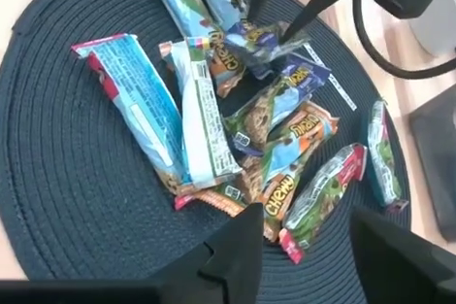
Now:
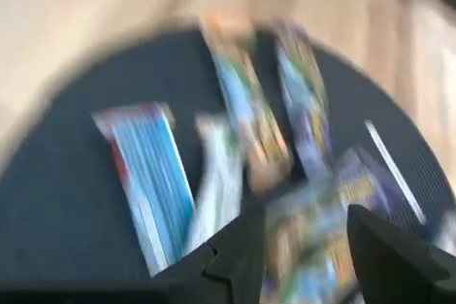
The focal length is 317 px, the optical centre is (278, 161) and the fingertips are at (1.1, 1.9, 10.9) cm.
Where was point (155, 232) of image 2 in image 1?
[156, 138]
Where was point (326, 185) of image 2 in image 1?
[276, 81]
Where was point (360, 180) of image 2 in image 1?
[298, 70]
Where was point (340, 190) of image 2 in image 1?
[285, 81]
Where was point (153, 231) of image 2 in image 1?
[154, 138]
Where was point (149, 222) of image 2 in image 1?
[149, 131]
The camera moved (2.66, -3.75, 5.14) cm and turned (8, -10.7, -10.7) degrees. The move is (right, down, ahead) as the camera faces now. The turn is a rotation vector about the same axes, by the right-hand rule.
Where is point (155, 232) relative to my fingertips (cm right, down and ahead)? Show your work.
Match in image 1: (156, 138)
Lens distortion: small
Corrected for the turn = (156, 138) rotated by (-8, 10.7, 10.7) degrees = (222, 167)
Parallax in x = 222 - 155 = 67 px
Pixels from centre = 222 - 278 = -56 px
Depth = (focal length * move right - pixels from centre * move ahead) / parallax = (317 * 2.66 - (-56) * 5.14) / 67 = (843.22 - (-287.84)) / 67 = 1131.06 / 67 = 16.9 cm
Right of the camera = (x - centre x) * depth / focal length = (155 - 278) * 16.9 / 317 = -6.6 cm
Down from the camera = (y - centre y) * depth / focal length = (232 - 161) * 16.9 / 317 = 3.8 cm
From the fingertips = (right, down, depth) - fingertips = (-6.6, 3.8, 16.9) - (1.1, 1.9, 10.9) = (-7.7, 1.9, 6.0) cm
Between the fingers? no
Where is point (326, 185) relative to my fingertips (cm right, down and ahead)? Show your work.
Match in image 1: (276, 81)
Lens distortion: small
Corrected for the turn = (276, 81) rotated by (-8, 10.7, 10.7) degrees = (346, 132)
Parallax in y = 132 - 185 = -53 px
Pixels from centre = 132 - 161 = -29 px
Depth = (focal length * move down - pixels from centre * move ahead) / parallax = (317 * (-3.75) - (-29) * 5.14) / (-53) = (-1188.75 - (-149.06)) / (-53) = -1039.69 / (-53) = 19.6 cm
Right of the camera = (x - centre x) * depth / focal length = (326 - 278) * 19.6 / 317 = 3.0 cm
Down from the camera = (y - centre y) * depth / focal length = (185 - 161) * 19.6 / 317 = 1.5 cm
From the fingertips = (right, down, depth) - fingertips = (3.0, 1.5, 19.6) - (1.1, 1.9, 10.9) = (1.9, -0.4, 8.7) cm
Between the fingers? no
